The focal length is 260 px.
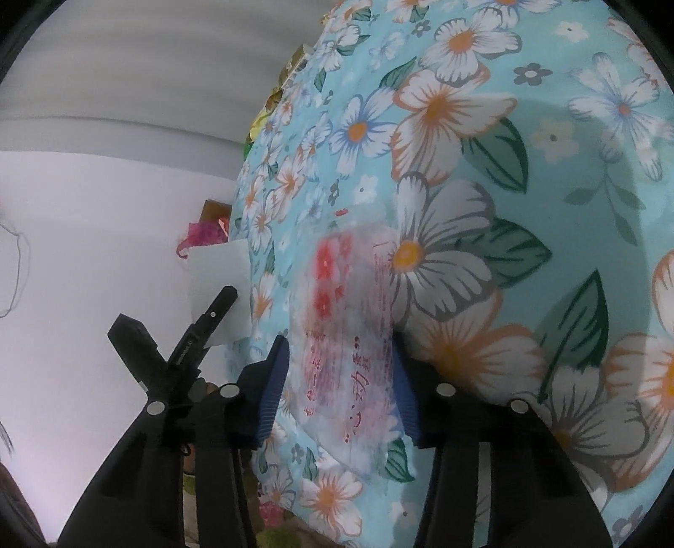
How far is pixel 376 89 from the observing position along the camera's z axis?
0.429 feet

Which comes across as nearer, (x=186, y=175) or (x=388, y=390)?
(x=388, y=390)

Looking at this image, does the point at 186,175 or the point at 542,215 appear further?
the point at 186,175

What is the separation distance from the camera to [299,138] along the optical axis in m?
0.215

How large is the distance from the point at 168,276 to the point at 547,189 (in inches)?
59.41

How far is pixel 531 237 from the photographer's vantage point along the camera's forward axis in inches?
2.56

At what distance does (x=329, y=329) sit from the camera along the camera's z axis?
15.0 centimetres

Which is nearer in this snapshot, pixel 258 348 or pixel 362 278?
pixel 362 278

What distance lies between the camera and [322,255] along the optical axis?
162mm

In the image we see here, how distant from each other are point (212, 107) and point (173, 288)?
3.117ft

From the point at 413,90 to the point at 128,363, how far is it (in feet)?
1.080

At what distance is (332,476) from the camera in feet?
0.420

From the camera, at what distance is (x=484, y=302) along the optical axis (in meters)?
0.078

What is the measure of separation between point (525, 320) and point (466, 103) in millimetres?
87

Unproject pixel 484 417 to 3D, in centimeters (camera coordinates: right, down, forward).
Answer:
(4.6, 4.3, 6.2)

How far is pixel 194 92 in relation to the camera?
0.764 m

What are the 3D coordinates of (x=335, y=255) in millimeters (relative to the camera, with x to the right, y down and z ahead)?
(0, -13, 151)
